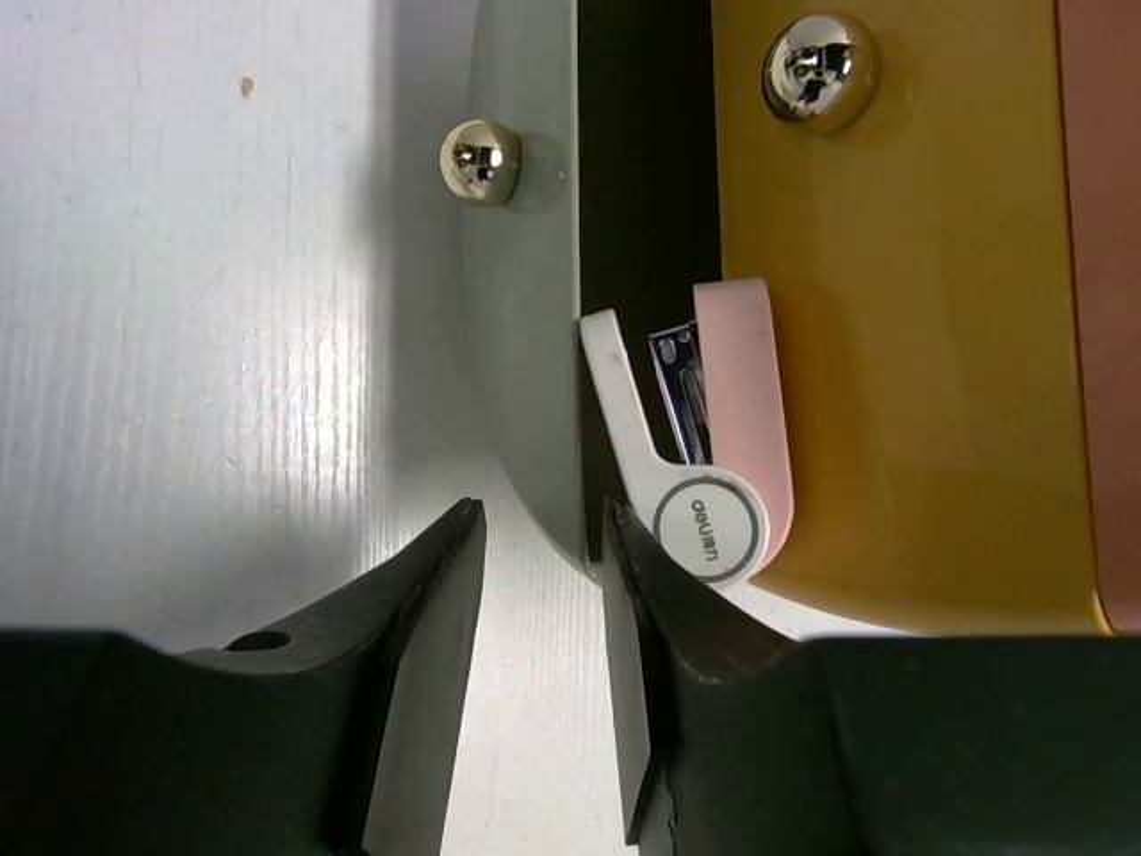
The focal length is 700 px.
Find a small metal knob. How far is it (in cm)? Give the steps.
Position in the image: (822, 63)
Endpoints: (769, 53), (874, 87)
Size in pixels = √((874 − 769)² + (87 − 53)²) = 110 px
Physical size ≈ 2.2 cm
Distance = focal length × physical size / size in pixels = 700 × 2.2 / 110 = 14.0 cm
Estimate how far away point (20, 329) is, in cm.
18.4
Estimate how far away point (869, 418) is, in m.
0.137
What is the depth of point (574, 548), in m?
0.158
